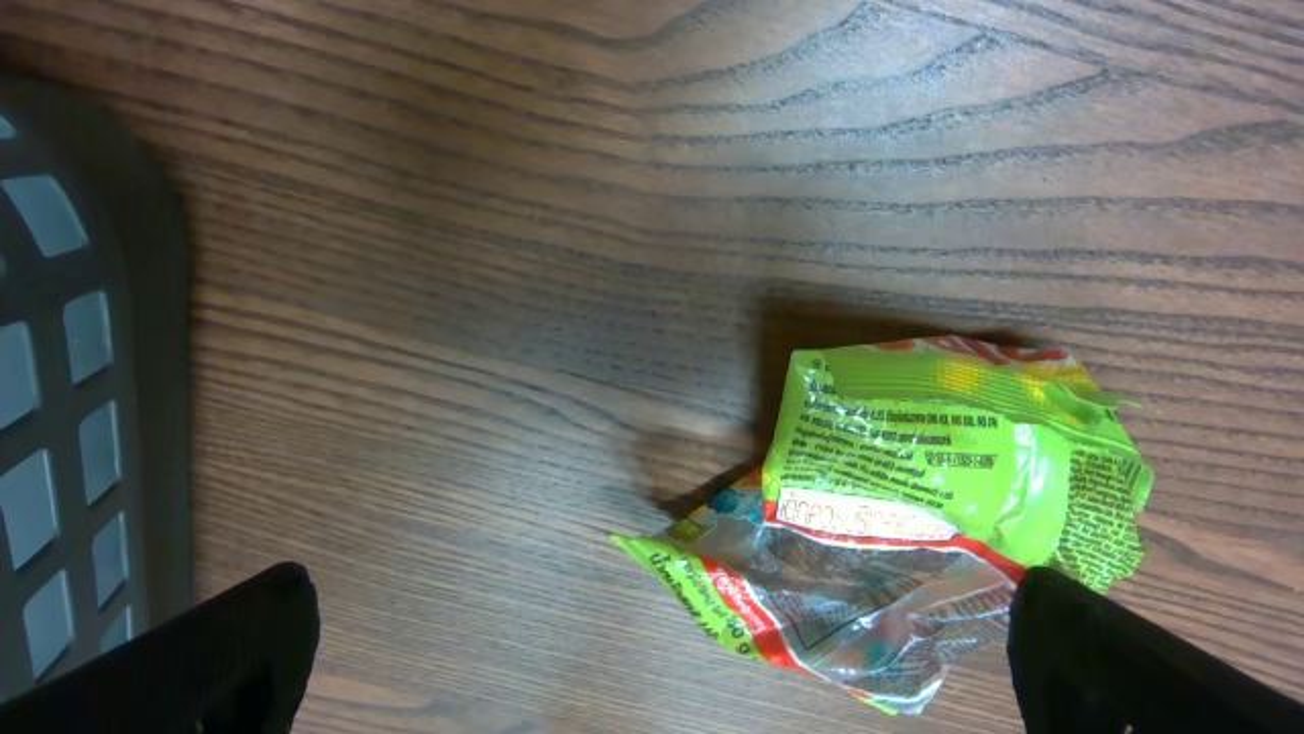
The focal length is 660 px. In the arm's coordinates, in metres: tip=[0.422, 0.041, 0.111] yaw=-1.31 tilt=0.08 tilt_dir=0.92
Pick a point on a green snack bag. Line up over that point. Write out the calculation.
Green snack bag: at (952, 476)
Spot straight below the gripper: (672, 329)
Error right in the picture: about 0.071 m
Error up in the picture: about -0.018 m
Picture right, in the arm's axes = (cos(yaw), sin(yaw)) = (cos(-1.31), sin(-1.31)) = (0.258, -0.966)
Picture up, in the arm's axes = (-sin(yaw), cos(yaw)) = (0.966, 0.258)
Move = error right * picture right + error up * picture up = 0.071 * (0.258, -0.966) + (-0.018) * (0.966, 0.258) = (0.001, -0.073) m
Goal = tip + move = (0.422, 0.041) + (0.001, -0.073) = (0.423, -0.032) m
Length of the move = sqrt(0.001^2 + (-0.073)^2) = 0.073 m
Lined up already (within 0.02 m)? 0.073 >= 0.02, so no
